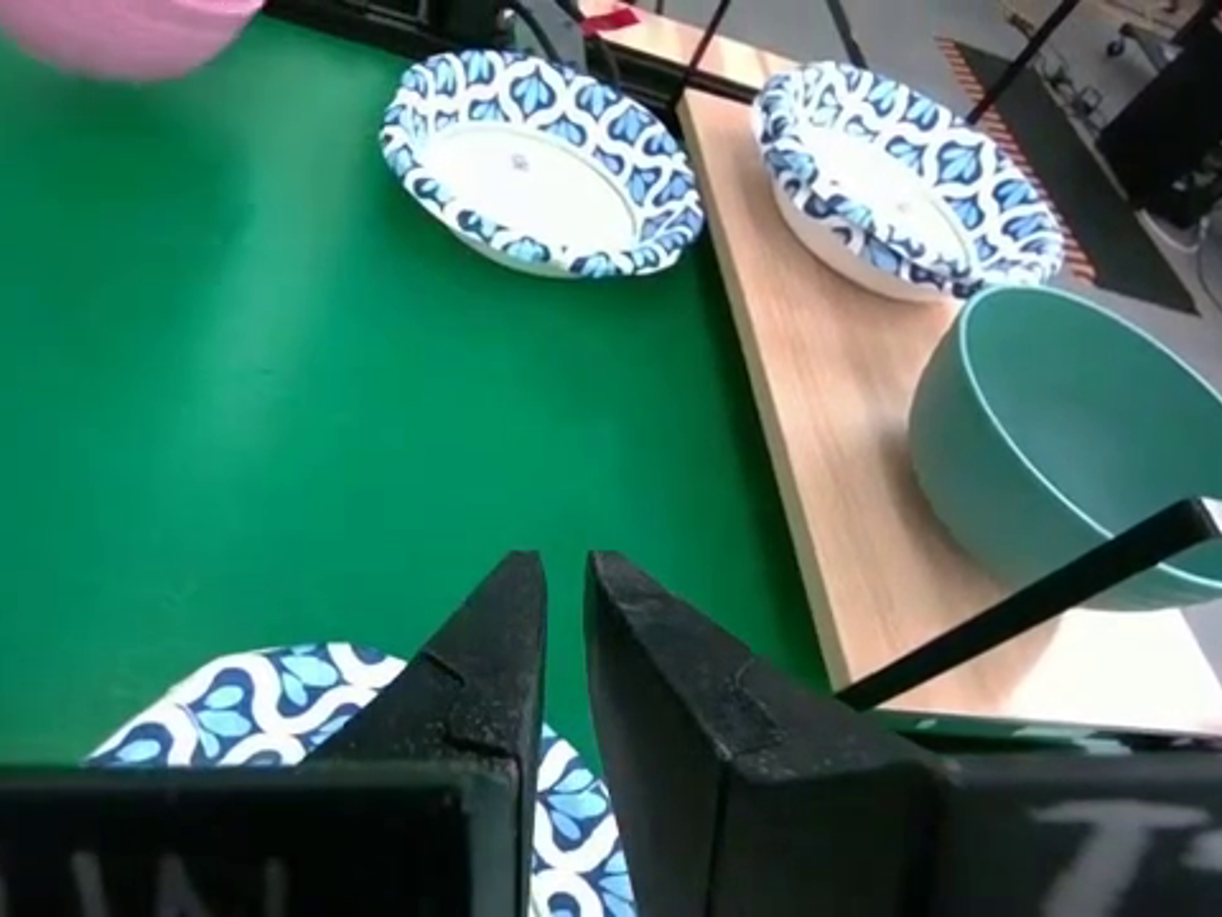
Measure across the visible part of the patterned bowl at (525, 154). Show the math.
True size ≈ 17.5 cm
Opposite edges: (396, 95), (689, 242)
Size in pixels = √((689 − 396)² + (242 − 95)²) = 328 px
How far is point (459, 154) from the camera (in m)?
0.48
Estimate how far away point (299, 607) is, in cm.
30.7
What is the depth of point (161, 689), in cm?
27.6
